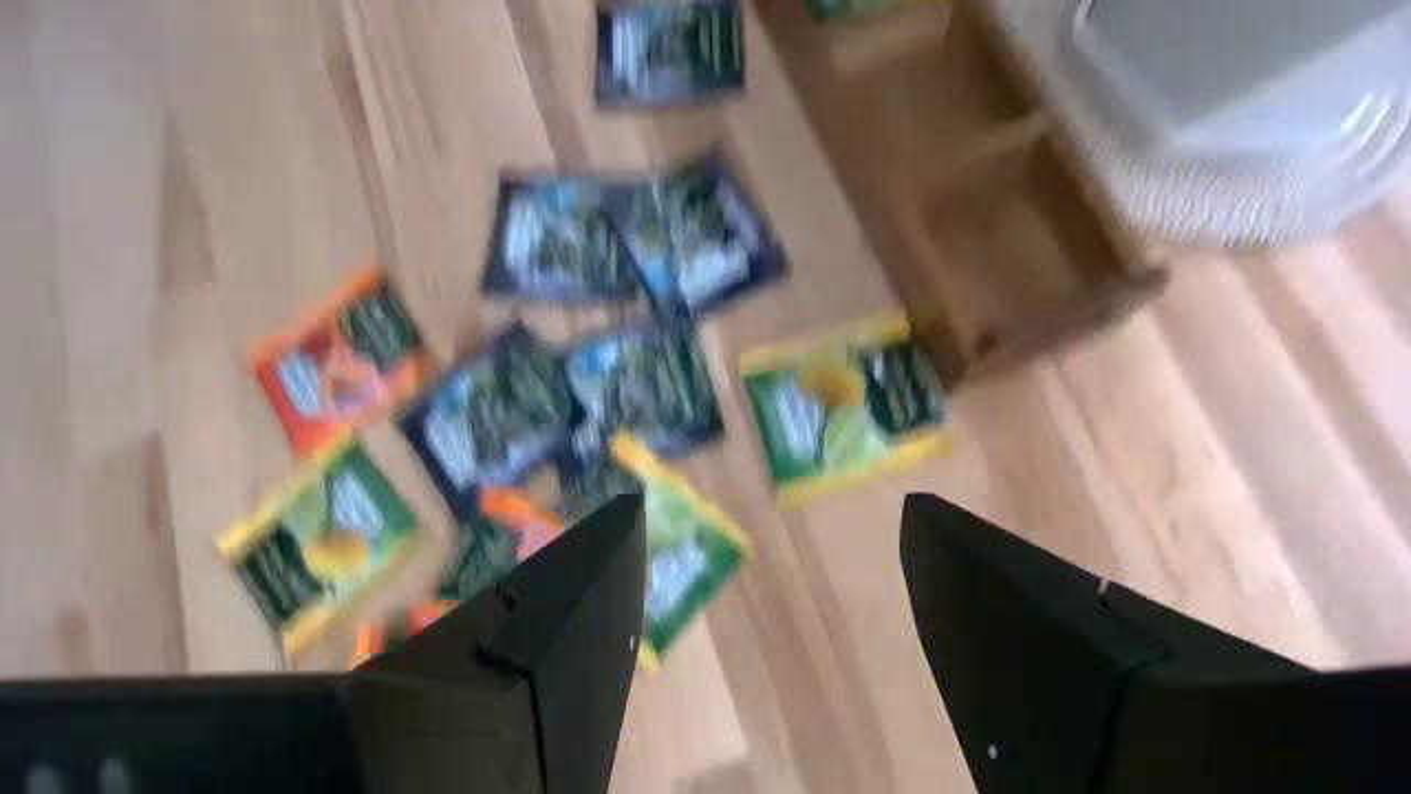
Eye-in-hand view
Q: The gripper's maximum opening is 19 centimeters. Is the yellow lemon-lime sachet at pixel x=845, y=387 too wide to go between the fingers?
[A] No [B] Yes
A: [A] No
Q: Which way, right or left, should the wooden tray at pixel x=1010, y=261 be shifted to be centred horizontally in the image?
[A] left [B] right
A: [A] left
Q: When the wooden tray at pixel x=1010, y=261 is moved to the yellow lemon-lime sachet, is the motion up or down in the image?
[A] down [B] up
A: [A] down
